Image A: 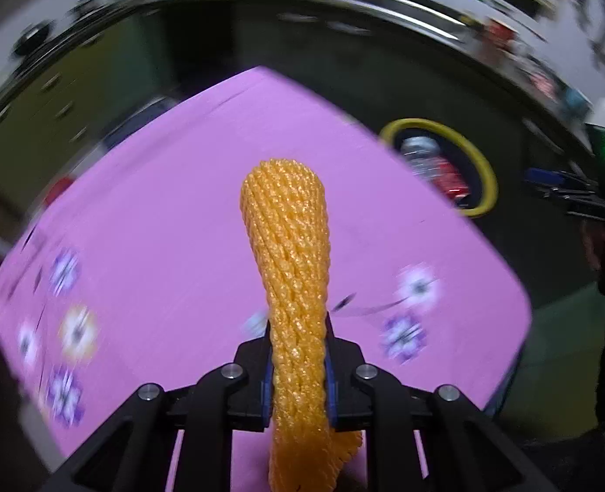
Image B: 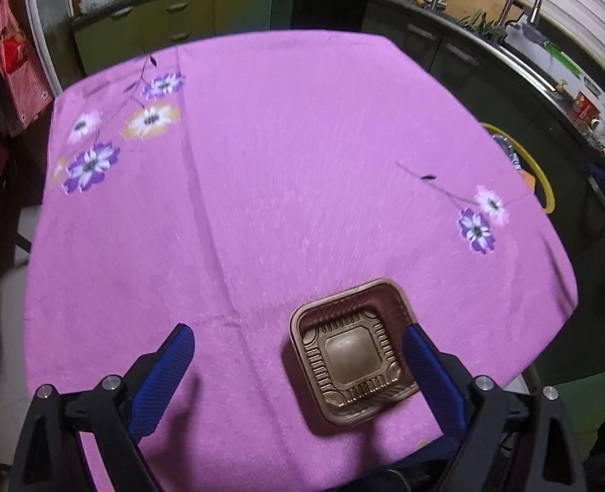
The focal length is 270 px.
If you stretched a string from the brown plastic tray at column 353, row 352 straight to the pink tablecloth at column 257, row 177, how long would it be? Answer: 0.15 m.
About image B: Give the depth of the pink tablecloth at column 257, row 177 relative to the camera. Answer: 0.21 m.
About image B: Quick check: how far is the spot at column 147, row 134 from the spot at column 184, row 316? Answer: 0.20 m.
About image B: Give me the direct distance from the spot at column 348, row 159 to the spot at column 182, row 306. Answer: 0.18 m.
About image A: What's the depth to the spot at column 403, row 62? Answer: 0.59 m.
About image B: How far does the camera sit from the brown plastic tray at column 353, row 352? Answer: 0.15 m.
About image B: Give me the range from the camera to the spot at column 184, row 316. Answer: 0.15 m.
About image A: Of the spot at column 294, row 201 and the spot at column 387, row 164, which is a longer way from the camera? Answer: The spot at column 387, row 164.
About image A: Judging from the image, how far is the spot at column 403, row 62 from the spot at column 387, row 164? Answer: 0.52 m.
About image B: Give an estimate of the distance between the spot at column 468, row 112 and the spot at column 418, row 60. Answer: 0.65 m.
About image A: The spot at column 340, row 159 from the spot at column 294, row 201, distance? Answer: 0.25 m.
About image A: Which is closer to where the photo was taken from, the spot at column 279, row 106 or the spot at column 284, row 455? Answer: The spot at column 284, row 455.
